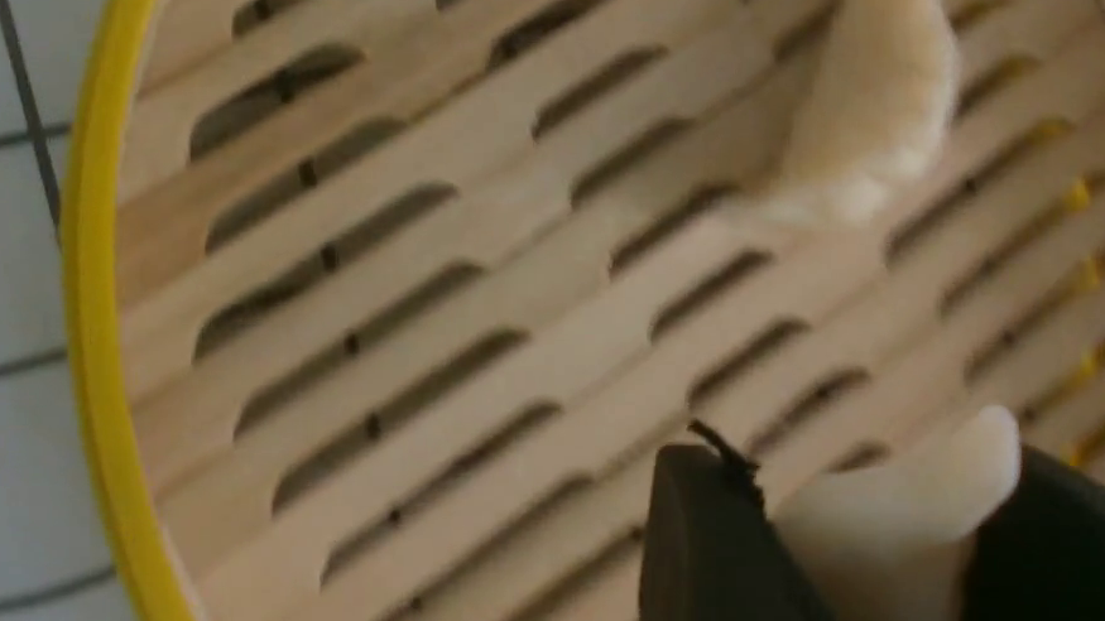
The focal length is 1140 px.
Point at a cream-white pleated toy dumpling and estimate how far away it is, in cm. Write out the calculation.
Location: (873, 118)
Opposite edges: (817, 74), (953, 113)
Size in pixels = √((953 - 817)² + (113 - 74)²) = 141 px
Physical size ≈ 2.5 cm
Distance = focal length × physical size / size in pixels = 1140 × 2.5 / 141 = 20.2 cm
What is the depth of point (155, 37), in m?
0.189
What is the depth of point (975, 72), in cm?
23.0
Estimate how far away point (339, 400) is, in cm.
19.4
